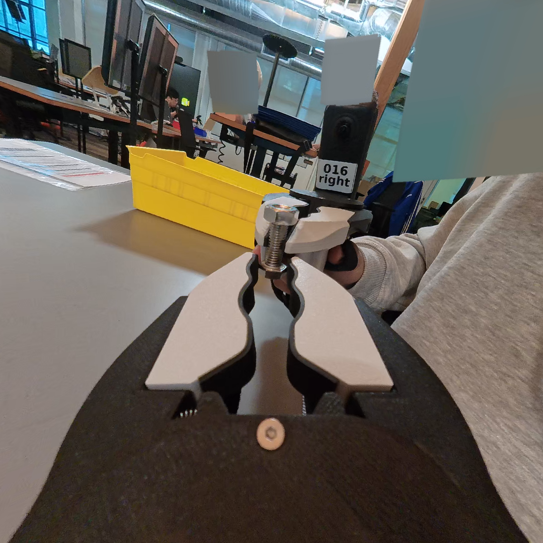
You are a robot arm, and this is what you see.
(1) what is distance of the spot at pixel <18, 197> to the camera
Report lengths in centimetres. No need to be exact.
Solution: 35 centimeters
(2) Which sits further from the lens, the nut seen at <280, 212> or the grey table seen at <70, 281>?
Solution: the grey table
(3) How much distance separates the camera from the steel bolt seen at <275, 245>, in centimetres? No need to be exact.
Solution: 13 centimeters
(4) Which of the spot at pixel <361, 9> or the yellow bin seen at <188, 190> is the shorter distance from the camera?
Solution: the yellow bin seen at <188, 190>
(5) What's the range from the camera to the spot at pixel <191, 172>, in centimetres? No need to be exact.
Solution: 39 centimeters
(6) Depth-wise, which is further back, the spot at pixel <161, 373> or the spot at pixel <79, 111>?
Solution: the spot at pixel <79, 111>
